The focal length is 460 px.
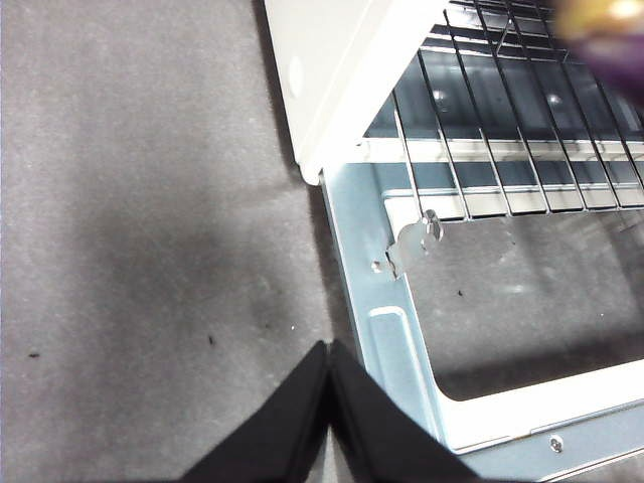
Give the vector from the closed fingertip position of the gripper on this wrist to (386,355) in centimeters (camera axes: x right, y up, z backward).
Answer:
(2.4, -2.1, -8.0)

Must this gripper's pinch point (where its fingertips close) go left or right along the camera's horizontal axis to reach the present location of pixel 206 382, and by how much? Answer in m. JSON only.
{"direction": "left", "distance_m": 0.059}

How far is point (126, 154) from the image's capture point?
24.9cm

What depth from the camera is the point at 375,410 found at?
83 mm

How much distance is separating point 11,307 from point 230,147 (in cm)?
13.6

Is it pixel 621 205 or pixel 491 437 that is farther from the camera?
pixel 621 205

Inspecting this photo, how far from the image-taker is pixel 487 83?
1.123 feet

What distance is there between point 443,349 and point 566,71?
26.4 cm

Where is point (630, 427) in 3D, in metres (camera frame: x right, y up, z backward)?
(0.148, -0.091, -0.225)

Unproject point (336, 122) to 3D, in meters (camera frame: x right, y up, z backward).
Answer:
(0.003, 0.052, -0.200)

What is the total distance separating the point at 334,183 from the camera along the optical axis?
236mm

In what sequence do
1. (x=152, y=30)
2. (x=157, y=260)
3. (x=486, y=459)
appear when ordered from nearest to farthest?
1. (x=486, y=459)
2. (x=157, y=260)
3. (x=152, y=30)

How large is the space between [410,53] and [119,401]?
188 millimetres

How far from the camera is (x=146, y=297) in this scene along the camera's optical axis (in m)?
0.22

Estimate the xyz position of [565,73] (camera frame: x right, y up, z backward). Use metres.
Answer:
(0.191, 0.137, -0.374)

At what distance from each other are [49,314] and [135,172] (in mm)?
83

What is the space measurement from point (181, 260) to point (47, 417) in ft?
0.29

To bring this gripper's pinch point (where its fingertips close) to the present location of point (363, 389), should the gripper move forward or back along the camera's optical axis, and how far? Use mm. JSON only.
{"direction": "back", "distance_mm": 33}

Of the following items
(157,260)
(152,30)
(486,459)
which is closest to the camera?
(486,459)

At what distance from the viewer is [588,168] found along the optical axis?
1.125ft

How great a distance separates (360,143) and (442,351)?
127mm

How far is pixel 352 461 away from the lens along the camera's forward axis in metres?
0.08

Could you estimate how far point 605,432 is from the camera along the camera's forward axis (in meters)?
0.22

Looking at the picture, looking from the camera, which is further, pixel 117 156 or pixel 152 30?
pixel 152 30

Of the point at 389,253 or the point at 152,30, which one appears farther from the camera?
the point at 152,30

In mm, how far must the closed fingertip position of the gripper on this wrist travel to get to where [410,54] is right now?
110

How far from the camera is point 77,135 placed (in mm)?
244
